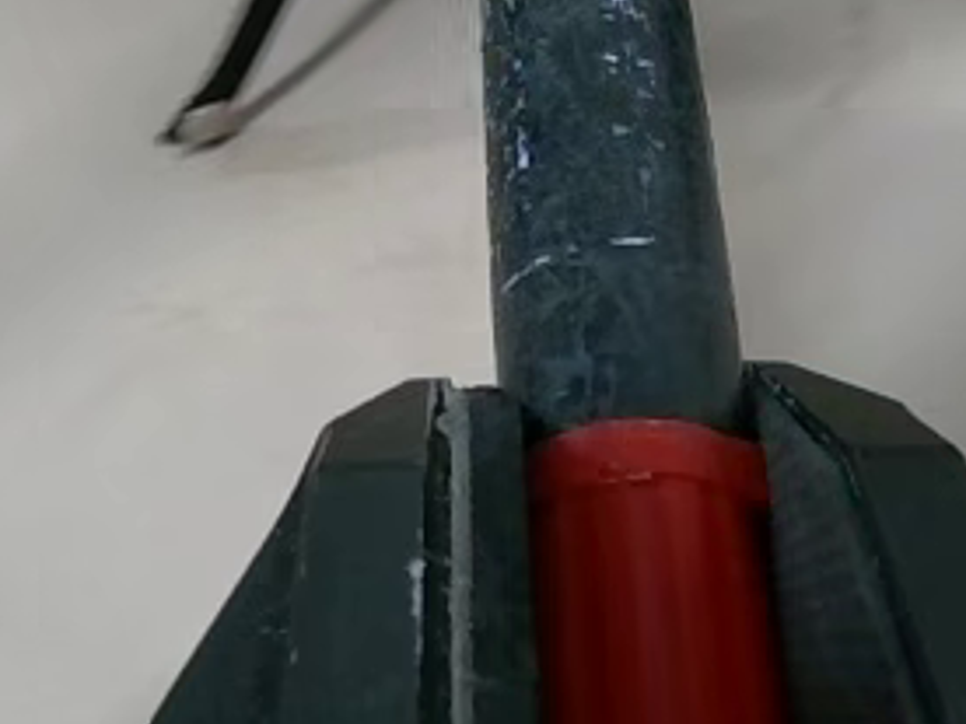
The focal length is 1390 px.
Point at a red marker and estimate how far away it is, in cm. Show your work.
Pixel: (600, 190)
Edges: (500, 354), (733, 331)
Apparent size = √((733 − 500)² + (354 − 331)²) = 234 px
Physical size ≈ 1.6 cm
Distance from the camera = focal length × physical size ÷ apparent size = 1390 × 1.6 ÷ 234 = 9.5 cm
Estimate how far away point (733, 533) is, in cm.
7.8
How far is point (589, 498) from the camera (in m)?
0.079
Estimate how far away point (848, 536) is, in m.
0.070
